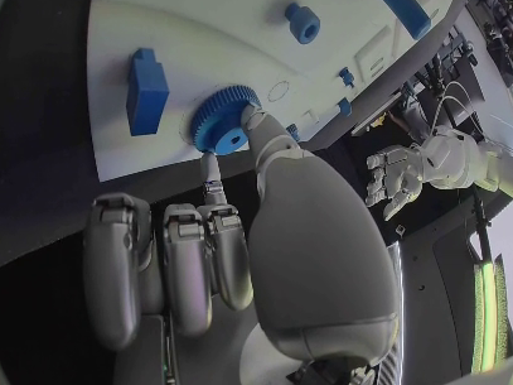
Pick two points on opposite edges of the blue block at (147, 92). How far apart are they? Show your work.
Physical span ≈ 3.1 cm
Endpoints: (147, 48), (147, 134)
Apparent span = 134 - 48 = 86 px
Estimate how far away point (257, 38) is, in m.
0.071
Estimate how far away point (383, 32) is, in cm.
12.5
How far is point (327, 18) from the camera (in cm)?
7.8
